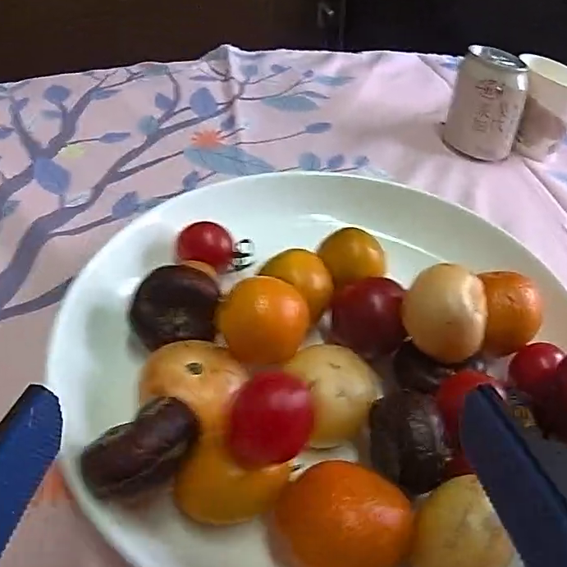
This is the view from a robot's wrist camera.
### Determine whether the tomato is narrower than 5.6 centimetres. True or false?
True

### The plate or the tomato, which one's closer? Reply in plain English.
Comparing how far the tomato and the plate are from the camera, the nearer is the tomato.

